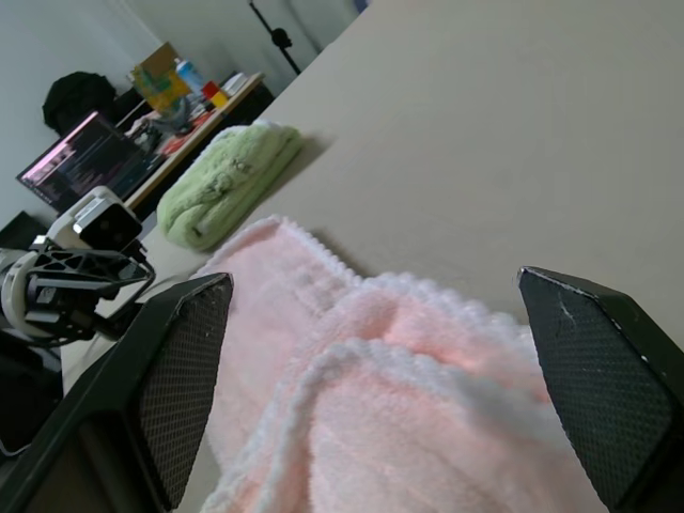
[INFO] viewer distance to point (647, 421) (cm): 6.1
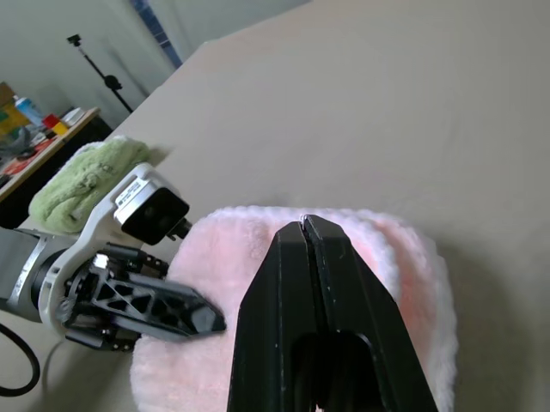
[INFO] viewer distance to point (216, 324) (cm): 16.2
